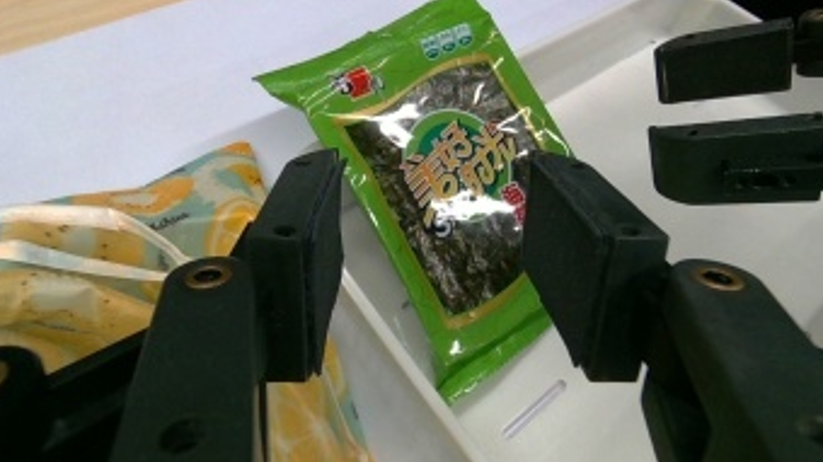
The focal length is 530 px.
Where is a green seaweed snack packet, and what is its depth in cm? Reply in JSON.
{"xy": [419, 100], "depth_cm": 22.4}
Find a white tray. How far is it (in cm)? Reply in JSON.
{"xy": [800, 245], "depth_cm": 27.3}
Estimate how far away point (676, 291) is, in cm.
7.1
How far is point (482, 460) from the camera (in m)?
0.17
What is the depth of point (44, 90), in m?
0.27
